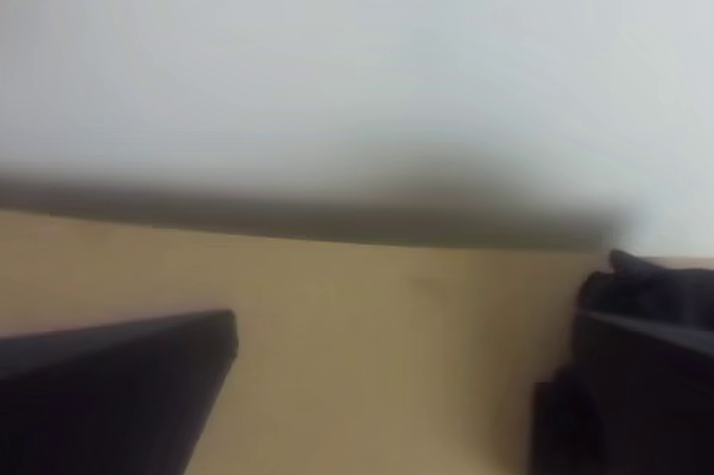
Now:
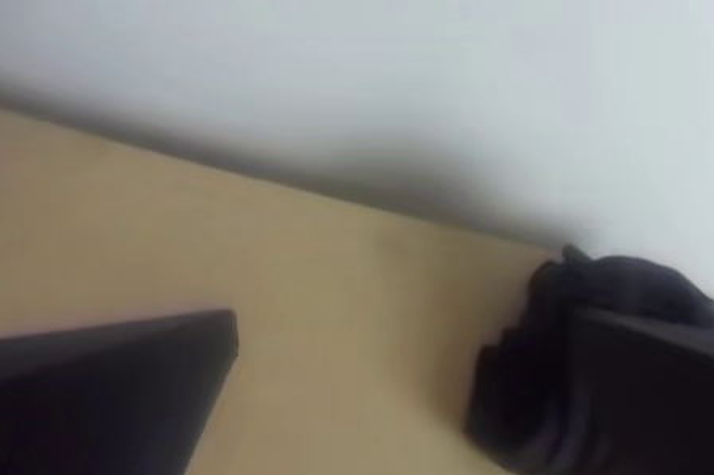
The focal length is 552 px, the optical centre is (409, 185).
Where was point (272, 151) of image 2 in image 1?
[289, 187]
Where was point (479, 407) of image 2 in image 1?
[540, 454]
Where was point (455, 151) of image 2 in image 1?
[480, 156]
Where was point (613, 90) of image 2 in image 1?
[640, 65]
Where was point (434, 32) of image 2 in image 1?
[434, 39]
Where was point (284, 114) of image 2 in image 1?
[292, 149]
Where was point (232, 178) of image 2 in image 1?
[248, 237]
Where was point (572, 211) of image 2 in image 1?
[614, 195]
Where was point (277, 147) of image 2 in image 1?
[294, 183]
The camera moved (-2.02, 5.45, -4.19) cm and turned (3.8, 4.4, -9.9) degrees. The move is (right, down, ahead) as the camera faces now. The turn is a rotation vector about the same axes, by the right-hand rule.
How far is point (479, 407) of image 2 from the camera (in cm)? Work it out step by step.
In image 1: (540, 454)
Lens distortion: too large to triangulate
Depth ≈ 35.6 cm
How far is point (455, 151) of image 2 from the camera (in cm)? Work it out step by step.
In image 1: (480, 156)
Lens distortion: small
With the camera's turn undone = (480, 156) rotated by (-3.8, -4.4, 9.9) degrees = (438, 201)
Disparity in y = 201 - 151 = 50 px
Pixels from centre = 201 - 185 = 16 px
Depth = (focal length × move down - pixels from centre × move ahead) / disparity = (552 × 5.45 - 16 × (-4.19)) / 50 = (3008.4 - (-67.04)) / 50 = 3075.44 / 50 = 61.5 cm
